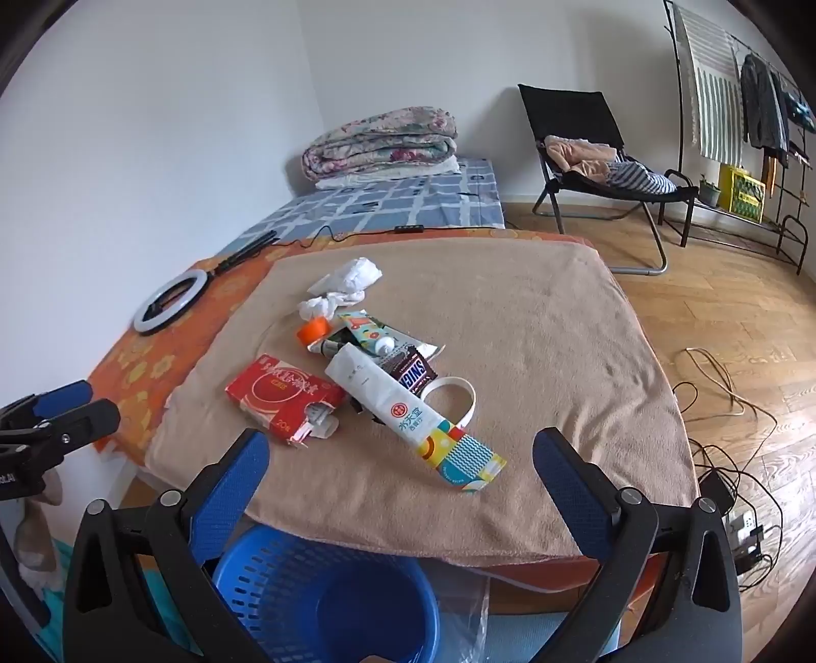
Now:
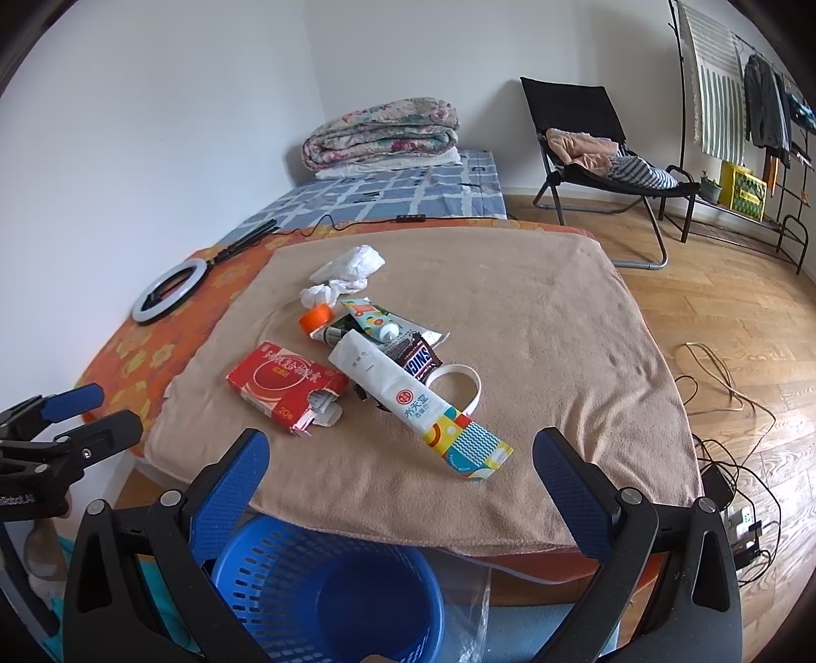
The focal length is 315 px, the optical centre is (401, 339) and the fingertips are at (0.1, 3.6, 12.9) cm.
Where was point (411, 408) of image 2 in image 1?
[406, 421]
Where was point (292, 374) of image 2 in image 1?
[290, 386]
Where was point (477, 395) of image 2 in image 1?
[471, 407]
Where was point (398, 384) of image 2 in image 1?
[393, 398]
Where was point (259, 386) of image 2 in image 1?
[258, 398]
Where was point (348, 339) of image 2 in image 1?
[344, 352]
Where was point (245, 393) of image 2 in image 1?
[244, 406]
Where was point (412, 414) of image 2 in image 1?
[406, 427]
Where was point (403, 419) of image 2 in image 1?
[397, 432]
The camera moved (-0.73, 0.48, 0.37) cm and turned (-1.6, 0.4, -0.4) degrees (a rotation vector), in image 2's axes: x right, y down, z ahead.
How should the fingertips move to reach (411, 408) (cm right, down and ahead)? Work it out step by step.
Same point in image 1: (406, 421)
Lens distortion: small
Without the rotation = (406, 421) rotated by (1.6, -0.4, 0.4) degrees = (403, 412)
Shift in x = 403 - 411 = -8 px, too small to triangulate
Depth by eye ~ 26.0 cm
Right of the camera = (x - centre x) * depth / focal length = (411 - 401) * 26.0 / 315 = 0.8 cm
Down from the camera = (y - centre y) * depth / focal length = (408 - 339) * 26.0 / 315 = 5.7 cm
From the fingertips = (right, down, depth) - fingertips = (0.8, 5.7, 26.0) - (0.1, 3.6, 12.9) = (0.7, 2.1, 13.1) cm
Between the fingers? no
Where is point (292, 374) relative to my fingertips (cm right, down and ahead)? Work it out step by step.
Same point in image 1: (290, 386)
Lens distortion: small
Without the rotation = (290, 386) rotated by (1.6, -0.4, 0.4) degrees = (288, 376)
Shift in x = 288 - 292 = -4 px, too small to triangulate
Depth by eye ~ 32.9 cm
Right of the camera ~ -11.9 cm
Down from the camera ~ 3.8 cm
From the fingertips = (right, down, depth) - fingertips = (-11.9, 3.8, 32.9) - (0.1, 3.6, 12.9) = (-12.0, 0.2, 20.0) cm
Between the fingers? no
